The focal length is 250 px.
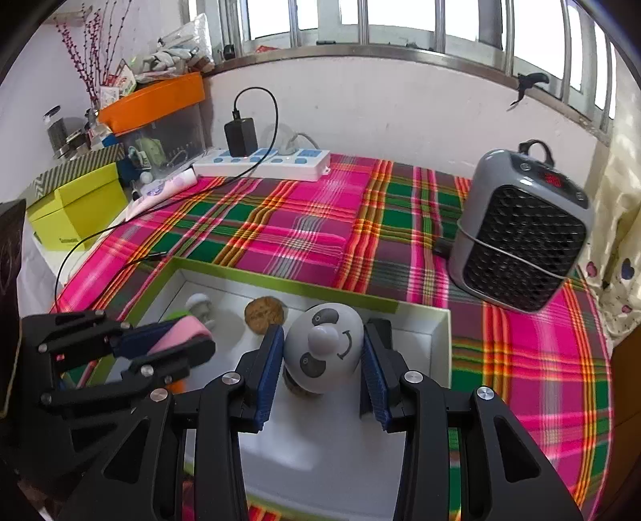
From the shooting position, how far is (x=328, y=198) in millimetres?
315

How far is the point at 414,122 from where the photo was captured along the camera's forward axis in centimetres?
37.6

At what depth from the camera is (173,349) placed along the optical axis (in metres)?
0.112

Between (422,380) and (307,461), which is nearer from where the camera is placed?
(422,380)

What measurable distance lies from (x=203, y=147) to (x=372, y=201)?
46.4 centimetres

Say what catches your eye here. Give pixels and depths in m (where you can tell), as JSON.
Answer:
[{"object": "yellow-green box", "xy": [77, 209]}, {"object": "grey panda-face ball", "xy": [323, 353], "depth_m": 0.101}]

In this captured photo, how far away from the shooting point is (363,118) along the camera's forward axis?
406mm

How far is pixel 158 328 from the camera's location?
0.406 ft

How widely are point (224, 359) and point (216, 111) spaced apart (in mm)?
577

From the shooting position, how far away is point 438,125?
36.1 centimetres

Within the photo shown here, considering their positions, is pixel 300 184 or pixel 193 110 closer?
pixel 300 184

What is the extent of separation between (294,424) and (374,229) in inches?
8.26

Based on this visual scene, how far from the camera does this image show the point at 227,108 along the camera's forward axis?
1.526 ft

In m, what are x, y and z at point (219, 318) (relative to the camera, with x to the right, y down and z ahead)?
(-0.085, 0.042, 0.196)

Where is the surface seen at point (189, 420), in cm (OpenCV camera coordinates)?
(-4.3, 5.0, 6.2)

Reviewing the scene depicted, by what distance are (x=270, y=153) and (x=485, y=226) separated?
0.349 m

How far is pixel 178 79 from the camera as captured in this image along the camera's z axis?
0.323m

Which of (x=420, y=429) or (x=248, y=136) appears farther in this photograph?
(x=248, y=136)
